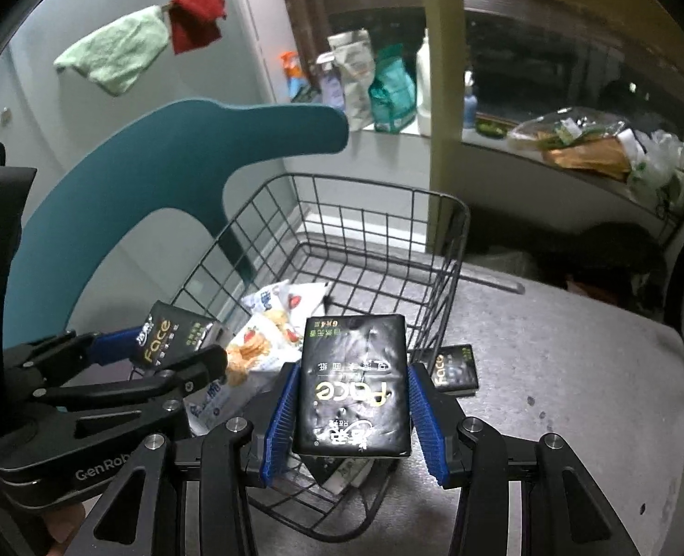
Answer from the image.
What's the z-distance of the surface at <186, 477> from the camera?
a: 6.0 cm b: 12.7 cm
a
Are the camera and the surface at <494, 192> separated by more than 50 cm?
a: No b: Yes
b
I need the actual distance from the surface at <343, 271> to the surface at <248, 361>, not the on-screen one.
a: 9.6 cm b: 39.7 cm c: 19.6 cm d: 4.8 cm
c
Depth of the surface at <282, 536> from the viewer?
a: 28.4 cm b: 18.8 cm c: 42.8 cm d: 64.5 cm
b
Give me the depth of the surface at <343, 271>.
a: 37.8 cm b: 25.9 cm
a
